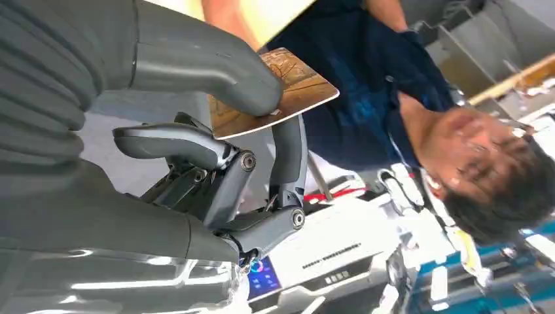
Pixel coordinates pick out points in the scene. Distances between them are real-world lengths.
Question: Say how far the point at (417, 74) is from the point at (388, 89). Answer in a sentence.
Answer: A straight line from the point at (417, 74) to the point at (388, 89) would be 3.5 in long.

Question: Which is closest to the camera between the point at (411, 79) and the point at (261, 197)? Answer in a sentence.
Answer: Between the point at (261, 197) and the point at (411, 79), the nearer to the camera turns out to be the point at (411, 79).

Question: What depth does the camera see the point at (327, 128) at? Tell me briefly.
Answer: The point at (327, 128) sits 23.3 in from the camera.

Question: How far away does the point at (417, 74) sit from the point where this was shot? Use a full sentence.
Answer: The distance from the camera to the point at (417, 74) comes out to 24.2 in.

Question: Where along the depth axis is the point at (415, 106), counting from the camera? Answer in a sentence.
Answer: From where the picture was taken, the point at (415, 106) is about 22.7 in away.

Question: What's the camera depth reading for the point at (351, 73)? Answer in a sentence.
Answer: The point at (351, 73) has a depth from the camera of 23.6 in.

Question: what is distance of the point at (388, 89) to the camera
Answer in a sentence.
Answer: Relative to the camera, the point at (388, 89) sits at a depth of 23.2 in.

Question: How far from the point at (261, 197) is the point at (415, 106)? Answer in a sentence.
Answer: The 3D distance between the point at (415, 106) and the point at (261, 197) comes to 26.9 in.

